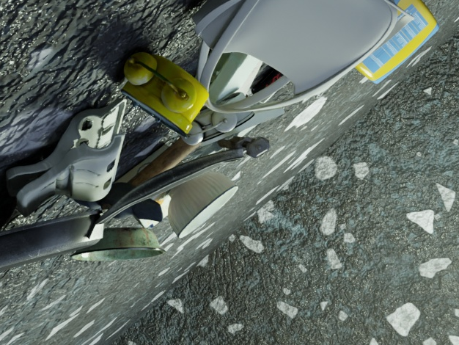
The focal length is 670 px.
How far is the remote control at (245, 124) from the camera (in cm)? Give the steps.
Opposite edges: (201, 128), (282, 108)
True span across the view: about 13.0 cm
Span in the image = sqrt((282 - 201)^2 + (128 - 108)^2) = 83 px
Distance from the camera = focal length * true span / span in the image = 670 * 13.0 / 83 = 104.9 cm
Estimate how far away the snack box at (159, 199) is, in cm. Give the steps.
Opposite edges: (190, 149), (143, 227)
True span across the view: about 14.6 cm
Span in the image = sqrt((190 - 143)^2 + (227 - 149)^2) = 91 px
Distance from the camera = focal length * true span / span in the image = 670 * 14.6 / 91 = 107.5 cm
